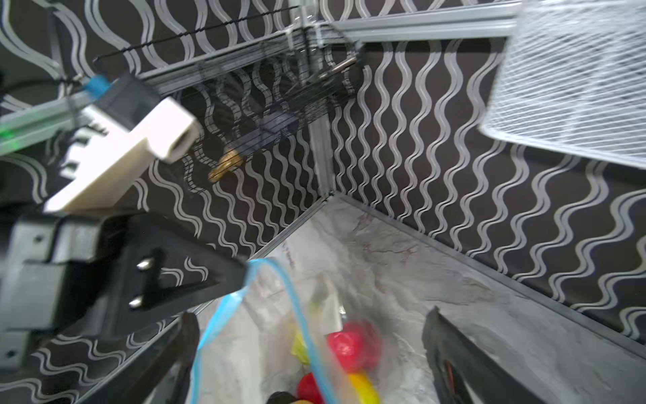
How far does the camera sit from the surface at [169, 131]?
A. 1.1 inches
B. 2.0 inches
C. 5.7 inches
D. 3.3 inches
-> C. 5.7 inches
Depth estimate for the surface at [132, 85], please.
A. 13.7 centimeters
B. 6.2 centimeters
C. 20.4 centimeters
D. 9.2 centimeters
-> A. 13.7 centimeters
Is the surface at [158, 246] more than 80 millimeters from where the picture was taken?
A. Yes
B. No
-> A. Yes
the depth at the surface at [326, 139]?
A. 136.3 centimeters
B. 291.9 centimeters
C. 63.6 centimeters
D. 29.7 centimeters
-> C. 63.6 centimeters
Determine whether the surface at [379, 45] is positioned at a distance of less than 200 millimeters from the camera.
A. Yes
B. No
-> B. No
